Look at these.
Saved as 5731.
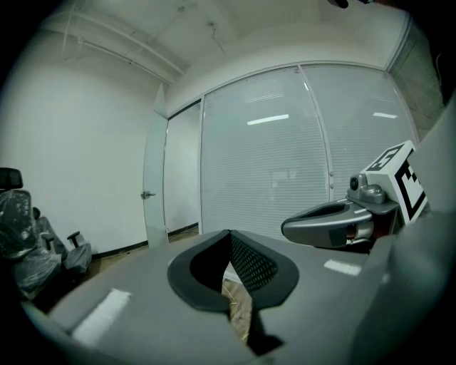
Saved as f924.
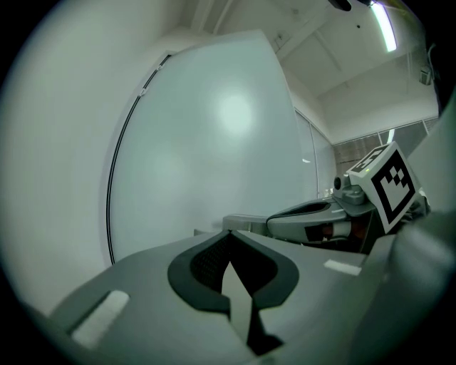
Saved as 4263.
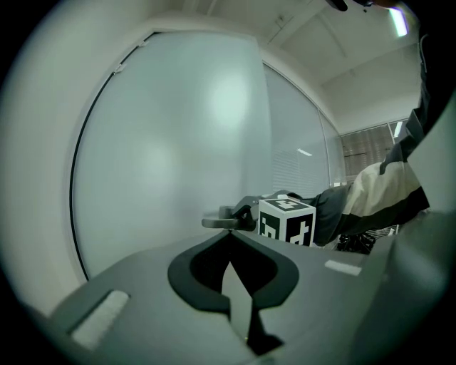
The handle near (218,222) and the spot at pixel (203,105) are 0.54m apart.
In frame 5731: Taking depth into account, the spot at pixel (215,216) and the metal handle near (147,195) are 0.70m apart.
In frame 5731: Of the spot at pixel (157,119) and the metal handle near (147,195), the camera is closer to the metal handle near (147,195).
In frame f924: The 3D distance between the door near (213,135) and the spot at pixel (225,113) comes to 0.23m.
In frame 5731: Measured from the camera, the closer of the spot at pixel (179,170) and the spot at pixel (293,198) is the spot at pixel (293,198).
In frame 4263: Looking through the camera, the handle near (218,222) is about 0.25m away.
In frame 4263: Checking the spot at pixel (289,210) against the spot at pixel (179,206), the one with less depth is the spot at pixel (289,210).
